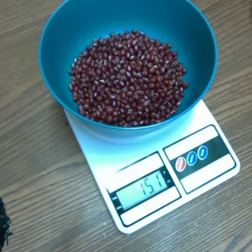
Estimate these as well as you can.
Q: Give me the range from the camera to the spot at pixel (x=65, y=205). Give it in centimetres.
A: 29.7
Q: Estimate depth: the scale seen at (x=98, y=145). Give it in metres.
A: 0.300
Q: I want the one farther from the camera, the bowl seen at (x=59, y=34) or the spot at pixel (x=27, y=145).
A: spot at pixel (x=27, y=145)
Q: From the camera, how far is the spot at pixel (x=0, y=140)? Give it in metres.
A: 0.325
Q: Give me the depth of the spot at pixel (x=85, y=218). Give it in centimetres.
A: 29.2
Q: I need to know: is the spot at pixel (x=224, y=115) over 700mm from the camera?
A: no
